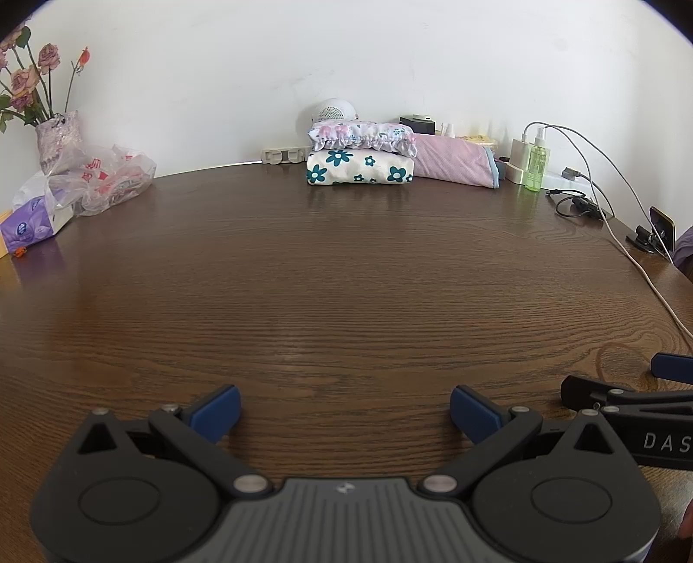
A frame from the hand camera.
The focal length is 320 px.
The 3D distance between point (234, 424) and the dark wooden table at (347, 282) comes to 5.6 in.
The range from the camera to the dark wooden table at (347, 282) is 9.7 in.
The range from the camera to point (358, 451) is 5.4 in.
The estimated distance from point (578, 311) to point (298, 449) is 9.4 in.
